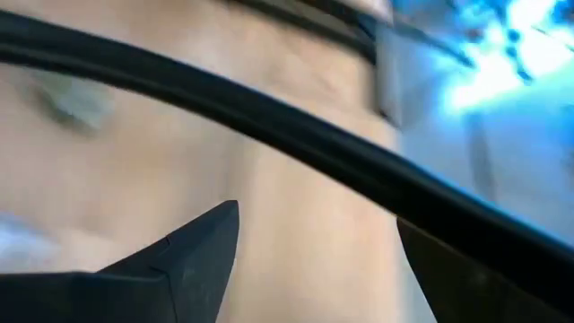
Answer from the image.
Prompt: I want to know how far the surface at x=380, y=81 is from the surface at x=473, y=167. (in m) A rough figure will do.
Response: 1.8

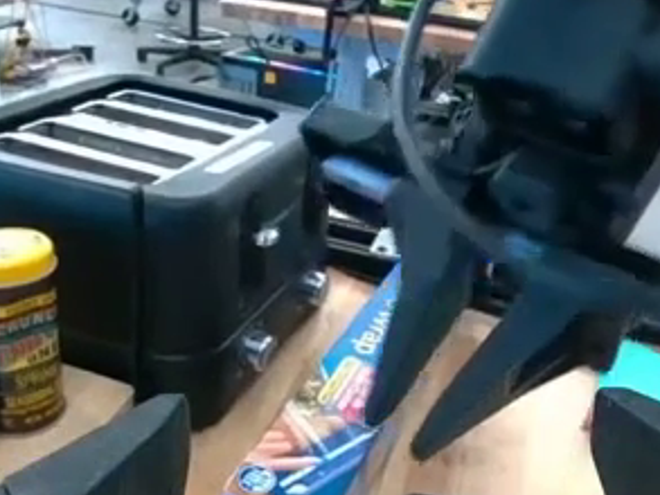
Prompt: I want to know how far the surface at x=70, y=345 is from the surface at x=57, y=464. (in m) A rough figure will do.
Response: 0.4

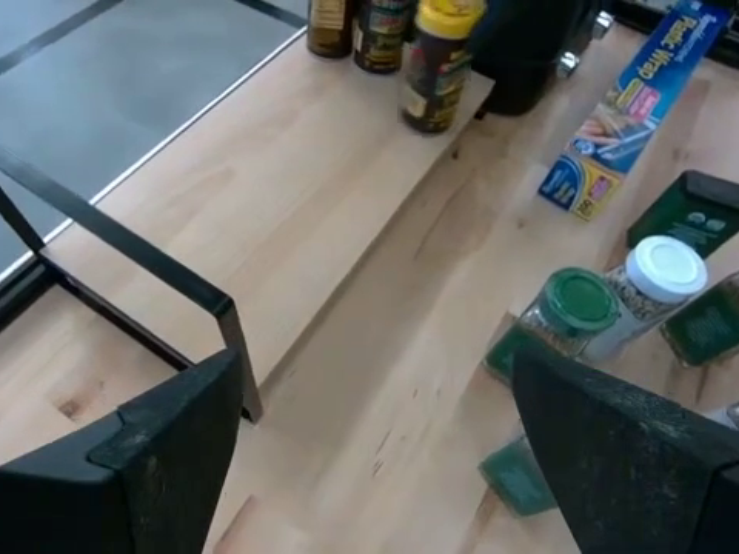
Prompt: I want to know how far the surface at x=715, y=240 is from the surface at x=408, y=134. (in m) A rough figure will do.
Response: 0.3

